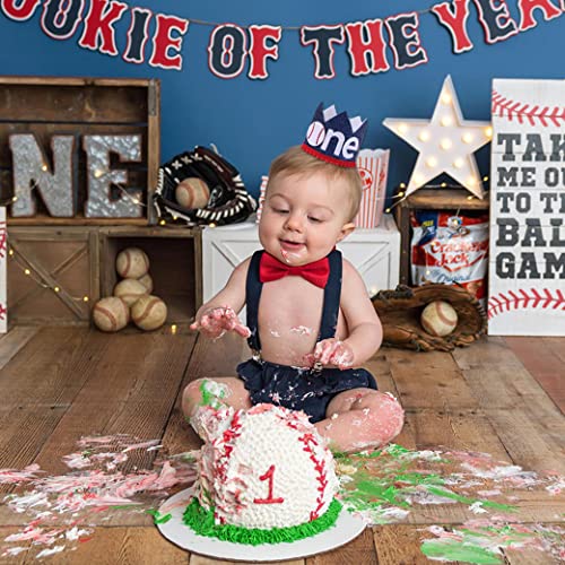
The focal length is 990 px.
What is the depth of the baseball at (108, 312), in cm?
309.4
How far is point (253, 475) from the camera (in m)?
1.63
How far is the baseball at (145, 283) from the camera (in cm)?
337.5
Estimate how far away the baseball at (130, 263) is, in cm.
330.3
